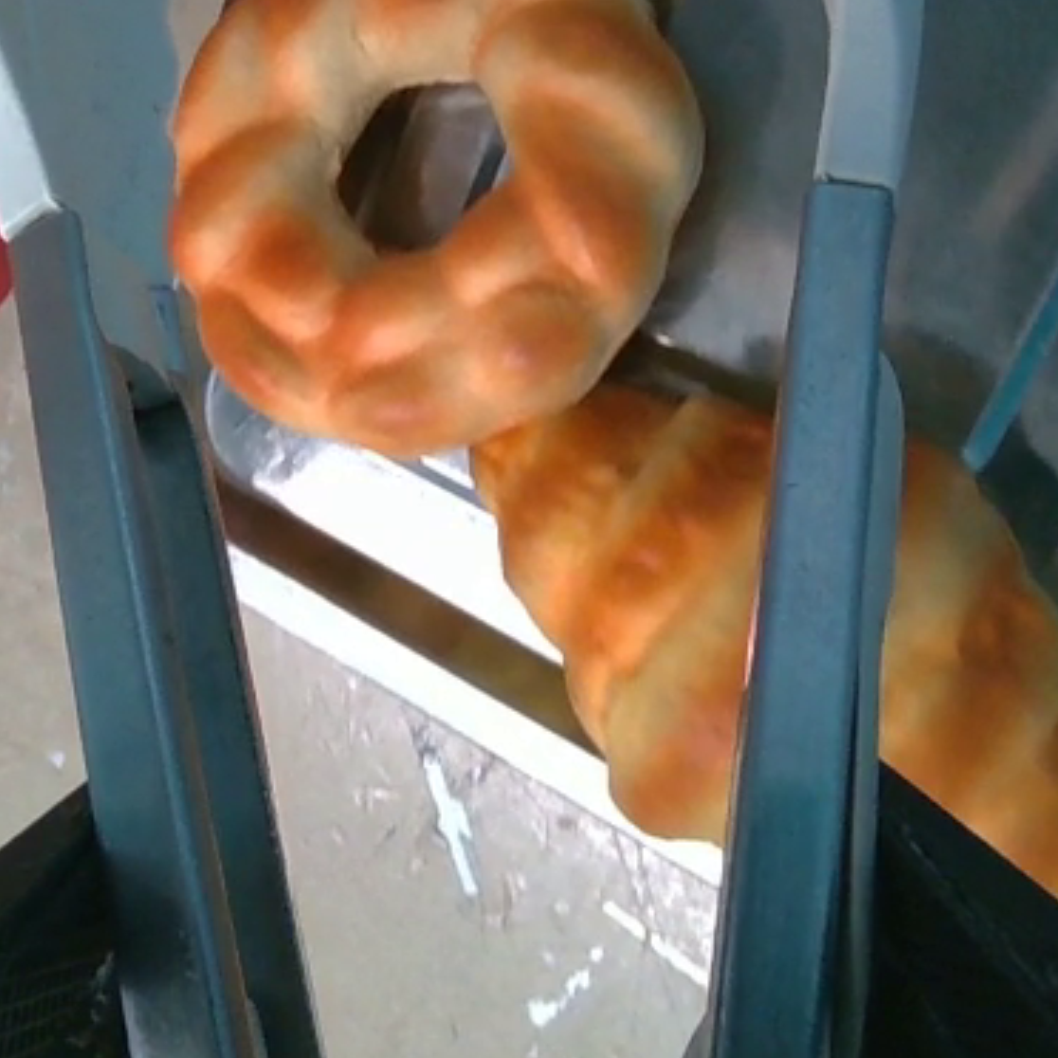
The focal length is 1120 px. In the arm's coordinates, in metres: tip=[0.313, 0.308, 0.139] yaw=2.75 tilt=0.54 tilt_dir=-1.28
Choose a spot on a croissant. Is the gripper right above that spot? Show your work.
Croissant: pixel (994, 712)
Going straight down, the gripper lands at: (689, 601)
Offset right in the picture: about 0.044 m
Offset up in the picture: about -0.015 m
Picture right, in the arm's axes = (cos(yaw), sin(yaw)) = (cos(2.75), sin(2.75)) = (-0.924, 0.382)
Picture up, in the arm's axes = (-sin(yaw), cos(yaw)) = (-0.382, -0.924)
Move = offset right * picture right + offset up * picture up = 0.044 * (-0.924, 0.382) + (-0.015) * (-0.382, -0.924) = (-0.035, 0.031) m
Target = tip + move = (0.313, 0.308) + (-0.035, 0.031) = (0.278, 0.339) m
Distance to move = sqrt((-0.035)^2 + 0.031^2) = 0.047 m
Lined up (within 0.02 m)? 0.047 >= 0.02, so no
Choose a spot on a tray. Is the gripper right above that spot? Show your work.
Tray: pixel (1045, 126)
Going straight down, the gripper lands at: (689, 601)
Offset right in the picture: about 0.052 m
Offset up in the picture: about 0.077 m
Picture right, in the arm's axes = (cos(yaw), sin(yaw)) = (cos(2.75), sin(2.75)) = (-0.924, 0.382)
Picture up, in the arm's axes = (-sin(yaw), cos(yaw)) = (-0.382, -0.924)
Move = offset right * picture right + offset up * picture up = 0.052 * (-0.924, 0.382) + 0.077 * (-0.382, -0.924) = (-0.077, -0.051) m
Target = tip + move = (0.313, 0.308) + (-0.077, -0.051) = (0.236, 0.257) m
Distance to move = sqrt((-0.077)^2 + (-0.051)^2) = 0.092 m
Lined up (within 0.02 m)? 0.092 >= 0.02, so no
